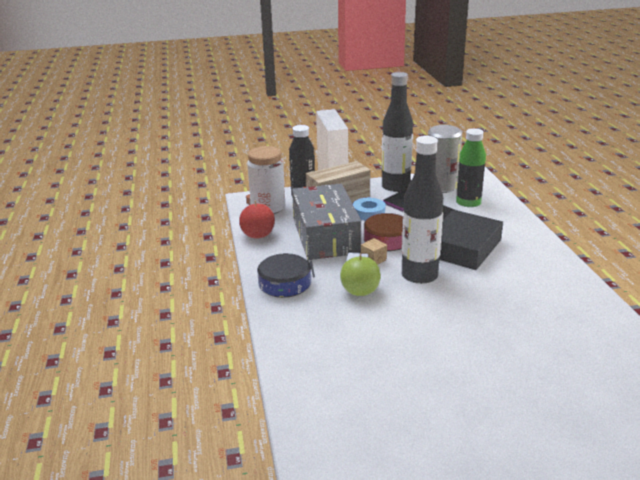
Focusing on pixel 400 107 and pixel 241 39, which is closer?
pixel 400 107

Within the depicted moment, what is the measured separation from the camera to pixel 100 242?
2587 millimetres

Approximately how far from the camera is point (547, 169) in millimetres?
3065

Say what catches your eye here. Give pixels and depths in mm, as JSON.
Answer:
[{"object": "bottle", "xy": [471, 170], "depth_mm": 1281}]

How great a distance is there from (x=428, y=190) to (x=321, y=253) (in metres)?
0.233

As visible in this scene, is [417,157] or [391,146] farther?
[391,146]

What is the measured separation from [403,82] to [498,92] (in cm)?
294.8

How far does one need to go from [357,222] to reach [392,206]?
0.195 meters

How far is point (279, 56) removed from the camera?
488.6 centimetres

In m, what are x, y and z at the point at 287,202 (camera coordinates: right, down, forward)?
(-0.064, -0.074, 1.357)

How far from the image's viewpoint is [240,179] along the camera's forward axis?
305.5 centimetres

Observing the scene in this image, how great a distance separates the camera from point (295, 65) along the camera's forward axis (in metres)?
4.669

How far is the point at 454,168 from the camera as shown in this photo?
1352 millimetres

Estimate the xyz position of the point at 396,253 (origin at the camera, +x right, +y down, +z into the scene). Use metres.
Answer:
(0.131, 0.023, 1.175)

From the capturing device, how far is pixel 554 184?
2.928 metres

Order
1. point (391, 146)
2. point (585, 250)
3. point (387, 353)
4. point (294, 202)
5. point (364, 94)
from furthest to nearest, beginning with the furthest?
point (364, 94) → point (585, 250) → point (391, 146) → point (294, 202) → point (387, 353)

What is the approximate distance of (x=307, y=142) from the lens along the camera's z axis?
1322 mm

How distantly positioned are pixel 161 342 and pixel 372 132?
1862mm
